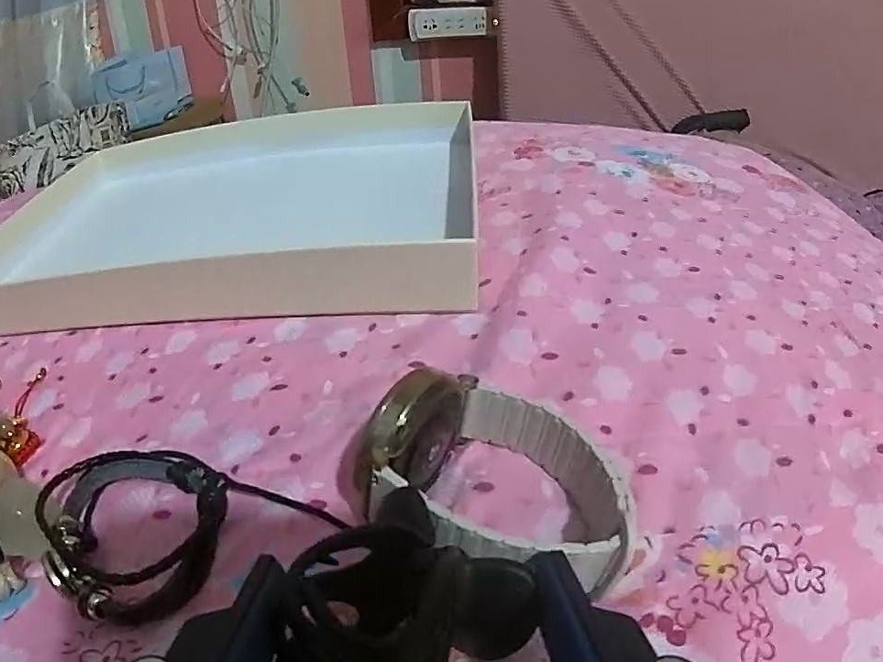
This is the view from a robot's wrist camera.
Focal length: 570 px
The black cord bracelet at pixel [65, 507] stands 1.7 cm high.
